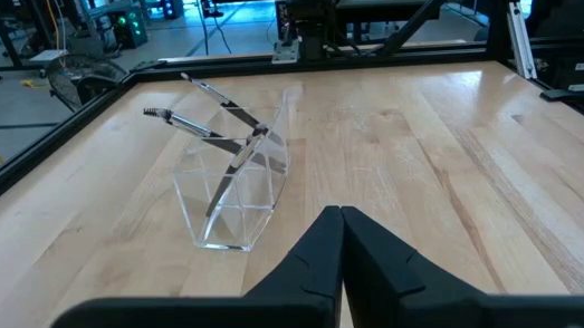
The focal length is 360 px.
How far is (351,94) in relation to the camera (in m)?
0.61

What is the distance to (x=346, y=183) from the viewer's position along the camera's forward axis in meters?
0.40

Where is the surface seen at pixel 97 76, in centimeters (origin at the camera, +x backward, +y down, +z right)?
(-68.7, -16.6, -36.7)

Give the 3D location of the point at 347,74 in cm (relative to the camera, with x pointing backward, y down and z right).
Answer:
(-70.6, -17.7, 11.1)

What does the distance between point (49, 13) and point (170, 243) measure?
441.8 cm

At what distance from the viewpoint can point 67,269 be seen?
1.064 feet

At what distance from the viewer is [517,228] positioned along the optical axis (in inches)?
12.42

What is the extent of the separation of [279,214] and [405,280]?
30.4 centimetres

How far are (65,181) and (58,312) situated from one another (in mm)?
218

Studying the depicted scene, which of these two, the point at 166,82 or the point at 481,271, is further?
the point at 166,82

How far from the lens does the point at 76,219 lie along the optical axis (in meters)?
0.39

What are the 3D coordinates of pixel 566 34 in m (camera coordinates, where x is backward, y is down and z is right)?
(-0.756, -0.283, 0.599)

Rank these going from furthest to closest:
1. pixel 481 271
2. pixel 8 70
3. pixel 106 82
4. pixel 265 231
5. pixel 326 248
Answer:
1. pixel 8 70
2. pixel 106 82
3. pixel 265 231
4. pixel 481 271
5. pixel 326 248

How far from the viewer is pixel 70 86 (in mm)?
2588

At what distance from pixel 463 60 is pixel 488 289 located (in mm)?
581

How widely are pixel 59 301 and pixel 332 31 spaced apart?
0.63 metres

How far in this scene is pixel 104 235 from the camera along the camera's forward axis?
359mm

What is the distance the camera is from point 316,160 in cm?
44.4

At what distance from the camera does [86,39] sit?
372.7 centimetres

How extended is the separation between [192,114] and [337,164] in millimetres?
290

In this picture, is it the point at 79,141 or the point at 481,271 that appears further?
the point at 79,141

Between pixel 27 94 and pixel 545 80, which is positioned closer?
pixel 545 80

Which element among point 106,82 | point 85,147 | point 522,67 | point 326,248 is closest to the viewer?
point 326,248
